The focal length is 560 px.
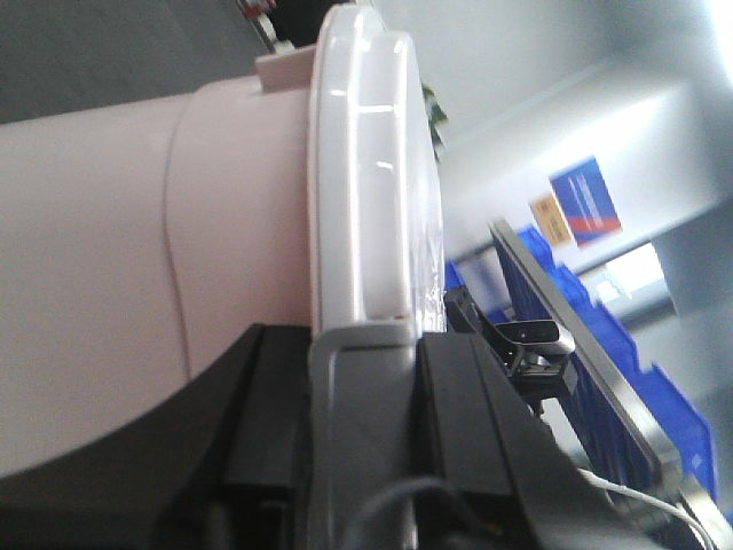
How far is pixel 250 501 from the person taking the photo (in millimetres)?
72

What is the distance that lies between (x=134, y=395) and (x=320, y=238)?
0.065 m

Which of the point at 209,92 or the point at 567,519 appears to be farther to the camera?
the point at 209,92

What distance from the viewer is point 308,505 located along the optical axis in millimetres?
84

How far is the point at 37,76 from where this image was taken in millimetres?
331

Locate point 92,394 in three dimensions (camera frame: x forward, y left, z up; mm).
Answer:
(130, 59, -33)

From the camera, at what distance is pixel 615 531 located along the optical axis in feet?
0.201

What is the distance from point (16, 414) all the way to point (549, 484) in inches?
4.61

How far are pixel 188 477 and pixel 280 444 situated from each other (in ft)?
0.055

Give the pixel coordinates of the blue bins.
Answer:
(619, 345)

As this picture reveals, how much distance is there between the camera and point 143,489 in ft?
0.198

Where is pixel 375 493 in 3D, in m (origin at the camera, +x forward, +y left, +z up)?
(0.085, -0.003, -0.036)

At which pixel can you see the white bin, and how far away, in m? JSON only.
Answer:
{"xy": [104, 264], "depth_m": 0.129}

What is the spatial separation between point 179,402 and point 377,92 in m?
0.068

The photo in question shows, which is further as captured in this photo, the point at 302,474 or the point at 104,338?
the point at 104,338

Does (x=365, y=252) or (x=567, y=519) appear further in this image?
(x=365, y=252)

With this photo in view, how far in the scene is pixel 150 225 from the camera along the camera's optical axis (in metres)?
0.126

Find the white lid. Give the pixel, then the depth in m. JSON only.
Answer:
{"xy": [367, 172], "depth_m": 0.104}

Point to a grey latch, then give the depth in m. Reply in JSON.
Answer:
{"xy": [361, 448], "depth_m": 0.088}

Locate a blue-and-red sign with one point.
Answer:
[584, 201]

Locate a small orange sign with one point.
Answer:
[549,219]

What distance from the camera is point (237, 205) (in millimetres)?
119

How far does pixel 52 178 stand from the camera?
0.133 meters
